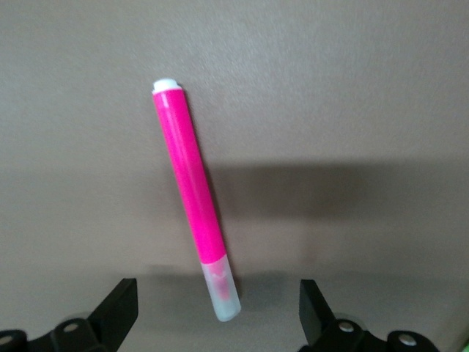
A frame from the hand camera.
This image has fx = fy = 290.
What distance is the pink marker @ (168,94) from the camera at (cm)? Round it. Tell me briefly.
The pink marker @ (168,94) appears at a camera distance of 14 centimeters.
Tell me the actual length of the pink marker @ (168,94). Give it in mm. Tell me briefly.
Along its longest axis, the pink marker @ (168,94) measures 136 millimeters.
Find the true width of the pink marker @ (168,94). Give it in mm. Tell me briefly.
The physical width of the pink marker @ (168,94) comes out to 15 millimeters.
